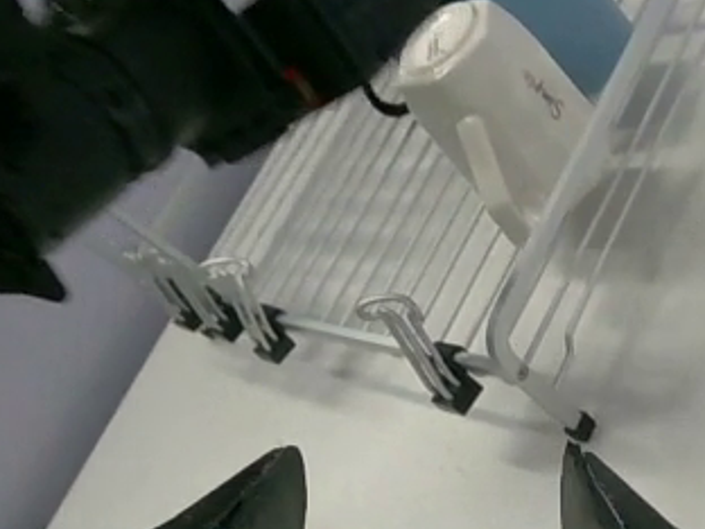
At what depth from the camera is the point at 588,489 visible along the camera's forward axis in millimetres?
114

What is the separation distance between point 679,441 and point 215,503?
35.8cm

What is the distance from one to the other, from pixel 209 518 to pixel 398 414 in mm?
471

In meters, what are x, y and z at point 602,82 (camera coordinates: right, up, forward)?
(0.153, 0.111, 0.544)

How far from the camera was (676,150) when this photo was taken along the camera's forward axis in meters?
0.540

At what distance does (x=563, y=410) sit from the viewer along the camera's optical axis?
451mm

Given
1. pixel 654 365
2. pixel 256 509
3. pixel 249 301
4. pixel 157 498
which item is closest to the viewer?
pixel 256 509

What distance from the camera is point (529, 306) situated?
0.548 metres

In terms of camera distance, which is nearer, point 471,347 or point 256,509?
point 256,509

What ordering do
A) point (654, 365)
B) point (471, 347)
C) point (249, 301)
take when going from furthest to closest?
point (249, 301) > point (471, 347) > point (654, 365)

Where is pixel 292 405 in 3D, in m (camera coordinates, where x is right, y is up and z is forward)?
(-0.043, -0.104, 0.657)

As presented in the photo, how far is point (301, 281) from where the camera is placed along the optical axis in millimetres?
752

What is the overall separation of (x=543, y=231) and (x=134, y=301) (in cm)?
54.9

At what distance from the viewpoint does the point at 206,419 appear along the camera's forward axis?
72.6 centimetres

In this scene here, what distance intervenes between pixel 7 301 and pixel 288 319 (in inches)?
13.13

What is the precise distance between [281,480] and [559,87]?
381mm

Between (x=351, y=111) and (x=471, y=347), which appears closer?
(x=471, y=347)

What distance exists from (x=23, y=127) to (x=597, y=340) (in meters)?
0.318

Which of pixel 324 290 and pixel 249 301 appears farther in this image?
pixel 324 290

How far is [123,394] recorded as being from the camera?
0.882 meters

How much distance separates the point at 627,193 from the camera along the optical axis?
0.549m

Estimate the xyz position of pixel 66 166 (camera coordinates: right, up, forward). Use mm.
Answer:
(-97, 33, 324)

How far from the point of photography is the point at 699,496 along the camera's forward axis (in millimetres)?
395
